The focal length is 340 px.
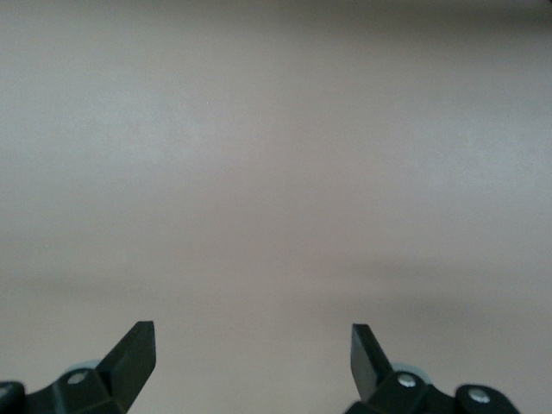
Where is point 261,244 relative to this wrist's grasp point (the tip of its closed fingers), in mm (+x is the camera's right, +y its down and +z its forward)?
(-17, 2, 410)

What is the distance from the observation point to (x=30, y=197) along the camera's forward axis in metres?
0.567

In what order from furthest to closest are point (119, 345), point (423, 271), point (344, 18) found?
point (423, 271) → point (344, 18) → point (119, 345)

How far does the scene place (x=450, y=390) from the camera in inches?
22.93

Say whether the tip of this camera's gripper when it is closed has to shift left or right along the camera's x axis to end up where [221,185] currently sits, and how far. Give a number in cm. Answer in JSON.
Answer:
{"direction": "left", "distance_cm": 8.5}

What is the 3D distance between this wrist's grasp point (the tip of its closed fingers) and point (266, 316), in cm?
43.7

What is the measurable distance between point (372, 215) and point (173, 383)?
0.459 m

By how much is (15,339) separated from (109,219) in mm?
278

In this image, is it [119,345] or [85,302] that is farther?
[85,302]

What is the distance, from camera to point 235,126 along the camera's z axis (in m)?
0.553

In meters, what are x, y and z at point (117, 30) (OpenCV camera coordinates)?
(-0.262, -0.290, 0.540)

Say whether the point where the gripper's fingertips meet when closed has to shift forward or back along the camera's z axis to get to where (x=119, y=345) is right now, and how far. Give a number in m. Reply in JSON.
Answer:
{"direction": "back", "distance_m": 0.038}

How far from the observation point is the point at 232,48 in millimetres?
541

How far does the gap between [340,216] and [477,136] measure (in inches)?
10.35

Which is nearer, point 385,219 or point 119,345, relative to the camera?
point 119,345

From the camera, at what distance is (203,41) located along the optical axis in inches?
21.26

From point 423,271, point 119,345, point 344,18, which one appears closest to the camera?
point 119,345

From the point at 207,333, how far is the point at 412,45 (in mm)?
595

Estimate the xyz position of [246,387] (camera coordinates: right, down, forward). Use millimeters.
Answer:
(-57, 319, 590)

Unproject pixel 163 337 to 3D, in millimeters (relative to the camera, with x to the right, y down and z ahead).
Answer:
(-202, 228, 585)

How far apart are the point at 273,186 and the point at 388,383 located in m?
0.470

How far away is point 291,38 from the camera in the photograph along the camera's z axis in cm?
53.8

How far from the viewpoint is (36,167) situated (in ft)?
1.845

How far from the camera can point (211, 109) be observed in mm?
550

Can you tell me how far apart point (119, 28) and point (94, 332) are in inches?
20.45

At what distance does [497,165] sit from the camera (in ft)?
1.818
